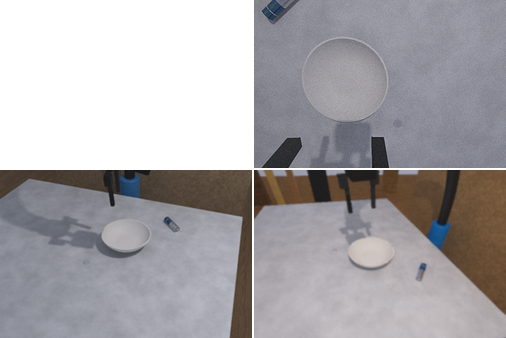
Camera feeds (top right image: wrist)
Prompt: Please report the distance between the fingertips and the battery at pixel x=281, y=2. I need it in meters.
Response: 0.261 meters

